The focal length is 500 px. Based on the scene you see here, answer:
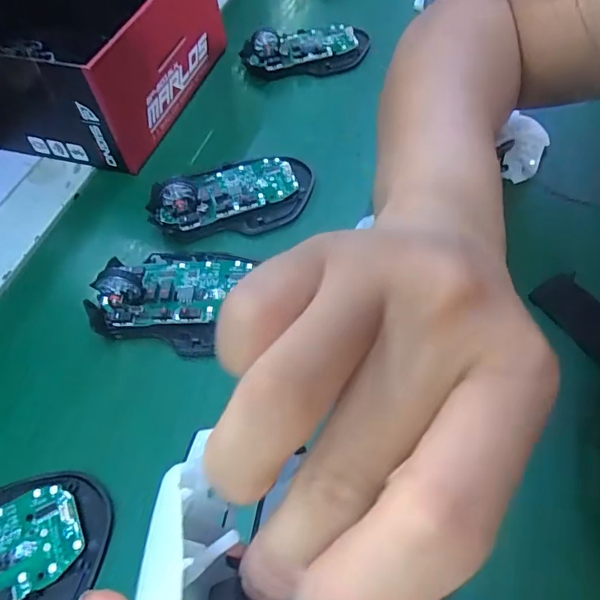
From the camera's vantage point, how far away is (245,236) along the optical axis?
343 mm

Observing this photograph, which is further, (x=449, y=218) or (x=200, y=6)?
(x=200, y=6)

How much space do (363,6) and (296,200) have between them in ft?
0.925

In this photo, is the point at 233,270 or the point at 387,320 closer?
the point at 387,320

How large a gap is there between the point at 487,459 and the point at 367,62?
438 mm

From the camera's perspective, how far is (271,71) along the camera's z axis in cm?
44.5

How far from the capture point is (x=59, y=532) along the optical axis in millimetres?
239

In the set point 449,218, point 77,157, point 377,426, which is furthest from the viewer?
point 77,157

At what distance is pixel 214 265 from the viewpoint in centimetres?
32.2

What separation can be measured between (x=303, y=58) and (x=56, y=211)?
9.83 inches

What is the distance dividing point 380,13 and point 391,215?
0.407 meters

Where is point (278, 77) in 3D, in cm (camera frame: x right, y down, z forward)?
(-2.0, -19.9, 44.5)

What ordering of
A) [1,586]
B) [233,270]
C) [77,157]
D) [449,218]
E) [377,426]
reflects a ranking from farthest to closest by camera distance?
[77,157], [233,270], [1,586], [449,218], [377,426]

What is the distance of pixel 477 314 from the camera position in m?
0.102

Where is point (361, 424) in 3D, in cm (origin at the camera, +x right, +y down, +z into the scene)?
(1.2, 2.5, 9.9)

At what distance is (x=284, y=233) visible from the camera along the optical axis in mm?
345

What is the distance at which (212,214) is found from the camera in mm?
344

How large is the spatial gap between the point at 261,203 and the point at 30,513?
22.9 cm

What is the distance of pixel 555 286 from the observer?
0.296 m

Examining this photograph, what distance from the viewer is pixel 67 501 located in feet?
0.805

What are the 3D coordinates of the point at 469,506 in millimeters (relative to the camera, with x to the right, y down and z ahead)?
(27, 32, 78)
